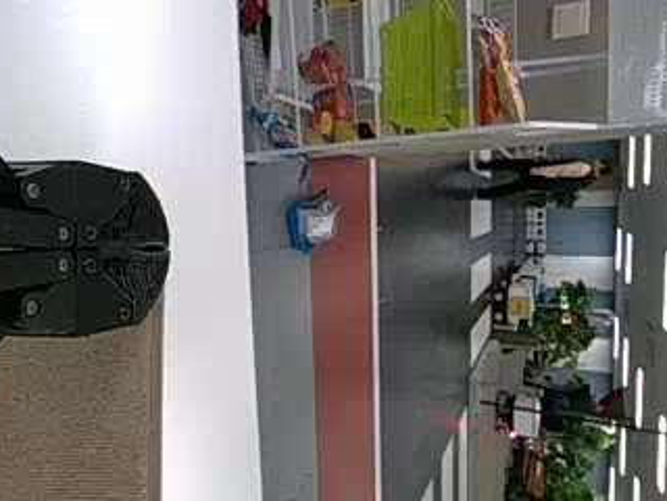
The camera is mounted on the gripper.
Does the surface at (470, 332) appear deeper in the image than the surface at (449, 353)? Answer in JSON.
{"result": true}

which one is more distant the surface at (372, 376) or the surface at (538, 82)
Answer in JSON.
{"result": "surface at (372, 376)"}

Which is closest to the camera between the surface at (324, 316) and the surface at (417, 420)? Answer in JSON.
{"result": "surface at (324, 316)"}

Range to the surface at (253, 136) in meters? Answer in JSON.
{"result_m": 1.69}

If you stretched a string from the surface at (324, 316) straight to the surface at (470, 332), how long would it be in meters? Answer in JSON.
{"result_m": 4.43}

How far do you reckon the surface at (449, 353) is from the surface at (538, 82) in meters? Answer in JSON.
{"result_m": 3.99}

From the surface at (417, 420), how far is the surface at (372, 376) in meters? Answer in JSON.
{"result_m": 1.33}

